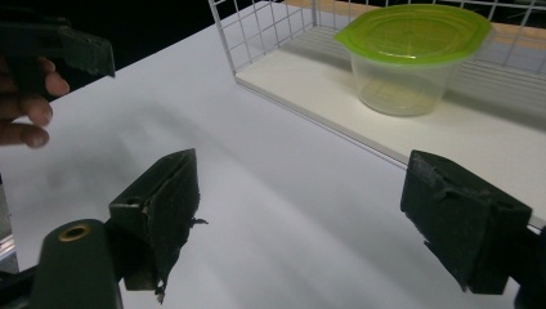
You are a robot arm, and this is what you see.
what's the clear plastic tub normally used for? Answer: storing food
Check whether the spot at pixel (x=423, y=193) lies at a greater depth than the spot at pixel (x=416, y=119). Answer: Nope.
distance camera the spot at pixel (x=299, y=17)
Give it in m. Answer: Approx. 0.461 metres.
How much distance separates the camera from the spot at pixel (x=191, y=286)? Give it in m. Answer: Approx. 0.188 metres.
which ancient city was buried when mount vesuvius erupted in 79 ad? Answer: pompeii
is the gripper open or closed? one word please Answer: open
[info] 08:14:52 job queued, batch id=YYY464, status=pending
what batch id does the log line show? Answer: YYY464
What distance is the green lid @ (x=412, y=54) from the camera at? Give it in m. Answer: Approx. 0.199 metres.
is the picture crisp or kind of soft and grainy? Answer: kind of soft and grainy
